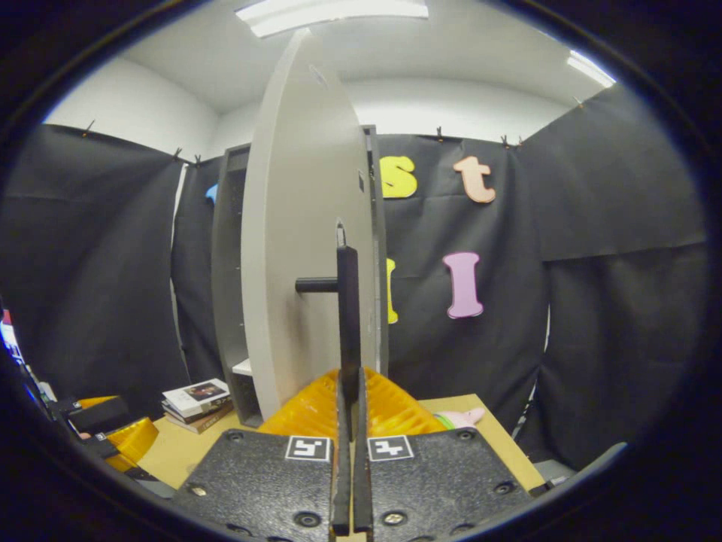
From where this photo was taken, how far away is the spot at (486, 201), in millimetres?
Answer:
~971 mm
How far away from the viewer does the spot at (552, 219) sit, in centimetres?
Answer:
~81.0 cm
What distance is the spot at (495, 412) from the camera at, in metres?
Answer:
~0.954 m
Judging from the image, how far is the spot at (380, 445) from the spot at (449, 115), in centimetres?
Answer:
~174.4 cm
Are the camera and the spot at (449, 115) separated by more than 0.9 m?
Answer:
yes
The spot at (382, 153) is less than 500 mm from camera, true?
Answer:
no
